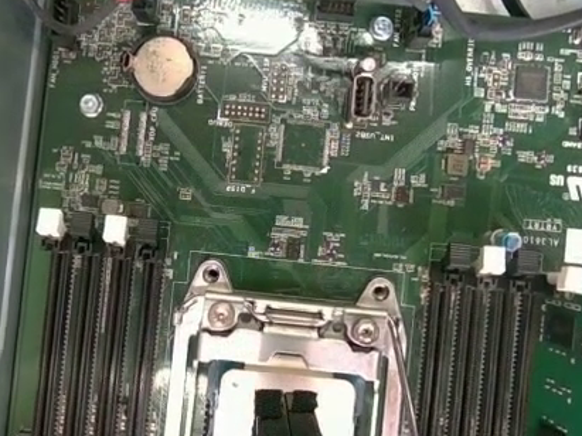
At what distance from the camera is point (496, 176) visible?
190 mm

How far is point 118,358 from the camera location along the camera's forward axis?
18.2 centimetres

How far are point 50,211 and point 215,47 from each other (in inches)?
2.99

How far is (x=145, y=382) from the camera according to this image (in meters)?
0.18

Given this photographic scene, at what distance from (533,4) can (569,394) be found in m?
0.13

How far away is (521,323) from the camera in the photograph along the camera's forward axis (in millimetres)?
186

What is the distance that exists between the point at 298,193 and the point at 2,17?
10.4 centimetres

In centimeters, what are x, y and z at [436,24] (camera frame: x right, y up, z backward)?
(4.9, 6.5, -18.9)

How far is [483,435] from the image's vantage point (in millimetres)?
187

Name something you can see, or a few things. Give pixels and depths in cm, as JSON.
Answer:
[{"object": "cpu cover", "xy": [285, 323], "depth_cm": 18.1}]

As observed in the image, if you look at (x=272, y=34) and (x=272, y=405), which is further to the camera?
(x=272, y=34)

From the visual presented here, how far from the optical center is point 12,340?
0.18m

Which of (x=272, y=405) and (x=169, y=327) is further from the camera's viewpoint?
(x=169, y=327)

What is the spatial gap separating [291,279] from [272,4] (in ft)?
0.30

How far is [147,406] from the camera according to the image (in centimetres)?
18.3

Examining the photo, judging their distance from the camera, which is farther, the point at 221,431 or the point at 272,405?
the point at 221,431

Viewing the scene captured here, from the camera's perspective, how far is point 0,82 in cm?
15.8

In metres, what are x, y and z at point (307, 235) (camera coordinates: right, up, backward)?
(0.005, -0.006, -0.187)
